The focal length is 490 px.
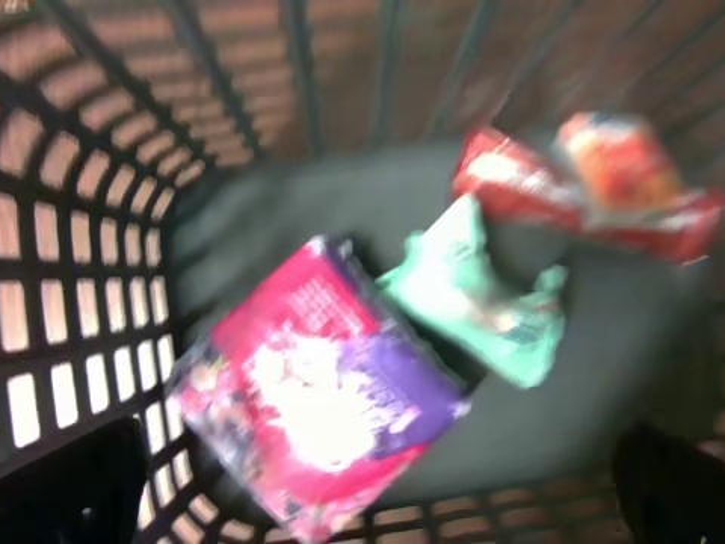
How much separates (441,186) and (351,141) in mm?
72

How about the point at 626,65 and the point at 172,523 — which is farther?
the point at 172,523

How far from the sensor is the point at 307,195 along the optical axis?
32.4 cm

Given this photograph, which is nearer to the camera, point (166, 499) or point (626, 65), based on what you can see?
point (626, 65)

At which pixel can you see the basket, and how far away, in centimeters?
[29, 304], 19.6 centimeters

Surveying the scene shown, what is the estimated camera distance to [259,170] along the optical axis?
316 millimetres

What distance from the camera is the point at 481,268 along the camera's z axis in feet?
0.952

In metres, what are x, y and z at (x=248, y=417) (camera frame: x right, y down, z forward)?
(-0.061, 0.079, 0.267)

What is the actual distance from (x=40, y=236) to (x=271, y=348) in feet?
0.388

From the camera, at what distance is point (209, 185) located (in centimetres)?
31.5

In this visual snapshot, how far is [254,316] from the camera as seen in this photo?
269 mm

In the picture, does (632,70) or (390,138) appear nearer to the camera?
(632,70)

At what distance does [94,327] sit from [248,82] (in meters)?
0.135

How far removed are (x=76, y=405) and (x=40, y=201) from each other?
0.088m

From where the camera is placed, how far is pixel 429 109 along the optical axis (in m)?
0.261

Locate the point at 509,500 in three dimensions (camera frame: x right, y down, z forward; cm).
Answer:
(9.3, 14.4, 30.4)

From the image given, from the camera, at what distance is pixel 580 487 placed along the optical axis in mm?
307

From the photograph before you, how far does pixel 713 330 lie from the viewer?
321 mm
